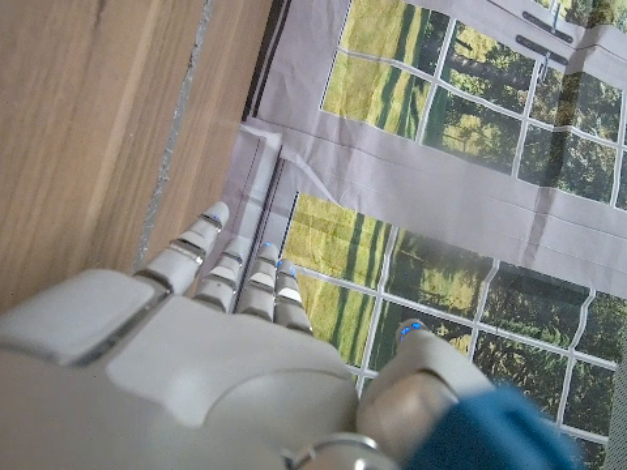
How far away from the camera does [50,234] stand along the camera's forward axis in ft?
0.47

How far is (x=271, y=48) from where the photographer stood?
0.56 meters

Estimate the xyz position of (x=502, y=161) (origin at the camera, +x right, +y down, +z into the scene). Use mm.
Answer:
(357, -129, 579)

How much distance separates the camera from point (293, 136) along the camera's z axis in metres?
0.54

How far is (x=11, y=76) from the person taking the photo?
10.7 centimetres

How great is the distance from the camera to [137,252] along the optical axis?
0.798 ft

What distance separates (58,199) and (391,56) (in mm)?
574

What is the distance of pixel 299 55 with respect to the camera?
55.8 cm

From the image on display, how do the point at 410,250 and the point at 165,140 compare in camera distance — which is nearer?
the point at 165,140

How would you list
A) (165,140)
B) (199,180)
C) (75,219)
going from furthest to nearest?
(199,180) → (165,140) → (75,219)

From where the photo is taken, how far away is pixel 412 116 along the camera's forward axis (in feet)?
1.84

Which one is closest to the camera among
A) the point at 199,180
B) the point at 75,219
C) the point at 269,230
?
the point at 75,219

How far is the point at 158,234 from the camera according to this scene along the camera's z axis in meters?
0.28

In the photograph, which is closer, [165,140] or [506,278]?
[165,140]

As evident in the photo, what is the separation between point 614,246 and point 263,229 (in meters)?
0.66

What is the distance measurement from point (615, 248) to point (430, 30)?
51.6 centimetres

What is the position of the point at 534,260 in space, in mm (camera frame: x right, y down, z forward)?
(411, 45, 564)

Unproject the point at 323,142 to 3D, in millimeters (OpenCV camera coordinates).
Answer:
(16, -155, 541)

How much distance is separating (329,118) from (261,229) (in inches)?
8.93

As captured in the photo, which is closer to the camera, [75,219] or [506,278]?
[75,219]

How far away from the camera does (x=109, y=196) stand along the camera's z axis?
7.31 inches

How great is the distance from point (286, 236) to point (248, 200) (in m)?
0.09

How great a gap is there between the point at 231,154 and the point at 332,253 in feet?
0.81
